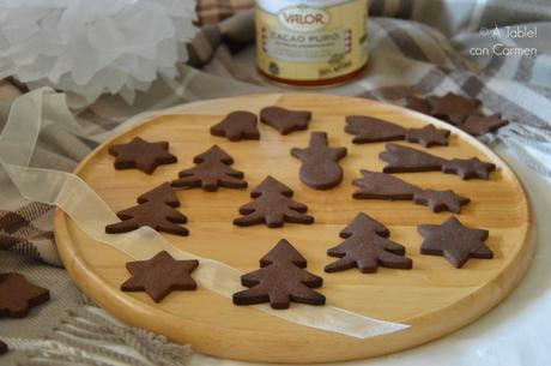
the chocolate cookie at (433, 163) length estimate = 7.6 centimeters
est. length of the star-shaped cookie at (161, 276) = 4.5 centimeters
the round wooden board at (332, 209) major axis length = 28.6 centimeters
